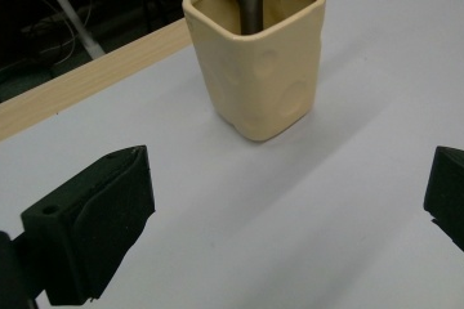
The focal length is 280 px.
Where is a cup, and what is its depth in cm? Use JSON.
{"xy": [263, 71], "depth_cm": 18.9}
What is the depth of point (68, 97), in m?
0.339
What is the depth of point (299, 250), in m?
0.203
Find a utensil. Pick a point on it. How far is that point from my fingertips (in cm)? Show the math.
Where the fingertips would meet: at (294, 159), depth ≈ 11.2 cm
Utensil: at (251, 13), depth ≈ 21.2 cm
Ahead = object depth - fingertip depth = 21.2 - 11.2 = 10.0 cm
Right of the fingertips ≈ -2.3 cm
Down from the fingertips ≈ -10.9 cm
Straight-line distance = √(ahead² + right² + down²) = √(10.0² + (-2.3)² + (-10.9)²) = 15.0 cm
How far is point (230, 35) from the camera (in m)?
0.170
